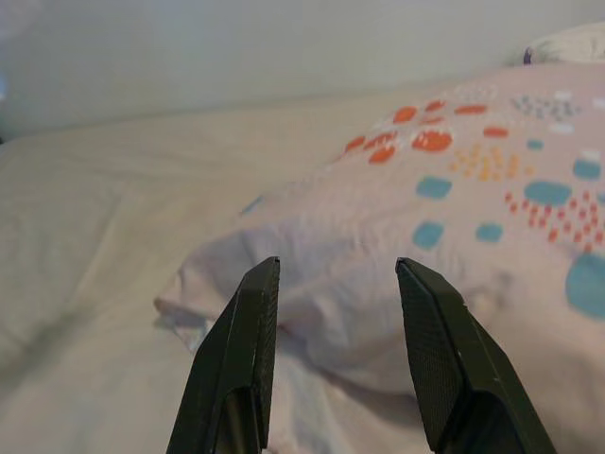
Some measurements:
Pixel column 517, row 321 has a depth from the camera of 0.206 meters.
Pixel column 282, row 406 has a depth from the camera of 0.284 meters.
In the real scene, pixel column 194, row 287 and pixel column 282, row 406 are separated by 0.125 meters, point to point.
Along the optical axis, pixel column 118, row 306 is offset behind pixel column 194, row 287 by 0.065 meters.
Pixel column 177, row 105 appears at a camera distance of 0.919 meters.
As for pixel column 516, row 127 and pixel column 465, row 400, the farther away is pixel column 516, row 127.
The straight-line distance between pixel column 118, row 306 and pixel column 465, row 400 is 0.406 meters.
